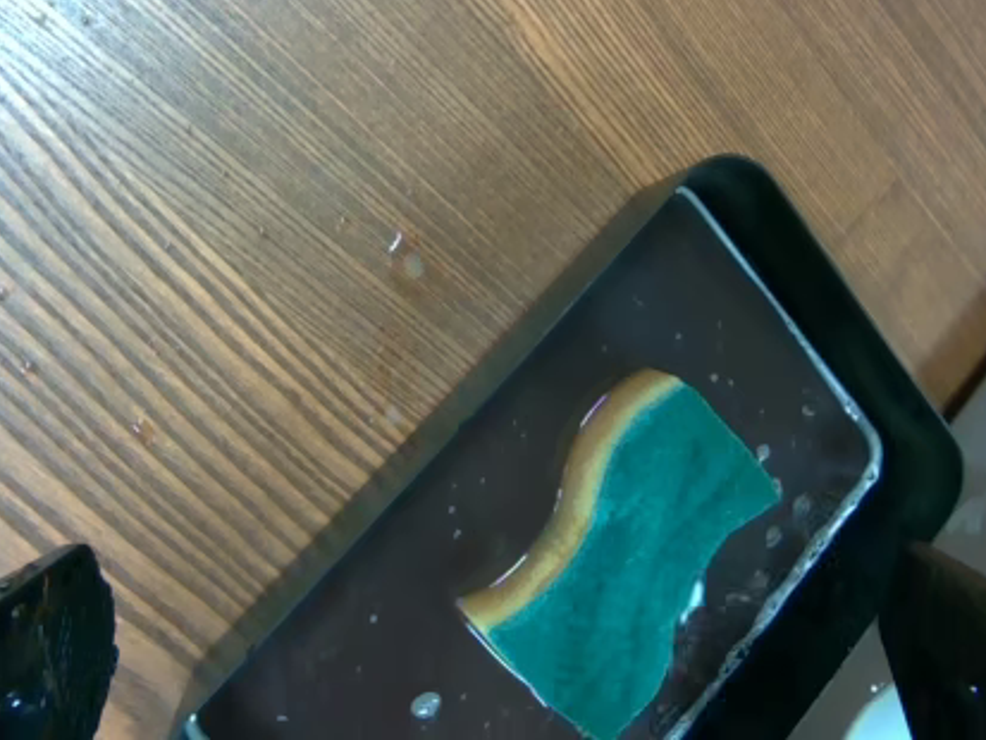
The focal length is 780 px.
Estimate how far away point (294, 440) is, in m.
0.255
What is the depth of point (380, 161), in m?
0.257
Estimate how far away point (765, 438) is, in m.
0.318
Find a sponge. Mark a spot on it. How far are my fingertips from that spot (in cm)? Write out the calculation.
Where the fingertips would meet: at (490, 585), depth ≈ 9.5 cm
Sponge: at (638, 538), depth ≈ 26.7 cm
Ahead = object depth − fingertip depth = 26.7 − 9.5 = 17.2 cm
Right of the fingertips ≈ 4.9 cm
Down from the fingertips ≈ 4.5 cm
Straight-line distance = √(ahead² + right² + down²) = √(17.2² + 4.9² + 4.5²) = 18.4 cm
